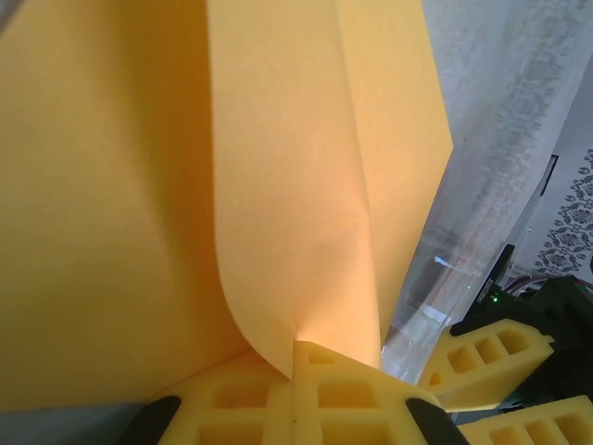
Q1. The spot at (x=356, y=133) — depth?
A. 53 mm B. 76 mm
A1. B. 76 mm

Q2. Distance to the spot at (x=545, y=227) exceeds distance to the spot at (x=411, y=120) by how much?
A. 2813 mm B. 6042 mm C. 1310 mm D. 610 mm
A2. D. 610 mm

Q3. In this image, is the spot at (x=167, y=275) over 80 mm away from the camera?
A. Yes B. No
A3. B. No

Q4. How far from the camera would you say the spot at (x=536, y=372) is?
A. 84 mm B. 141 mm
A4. B. 141 mm

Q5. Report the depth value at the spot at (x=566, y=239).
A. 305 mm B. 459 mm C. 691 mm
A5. C. 691 mm

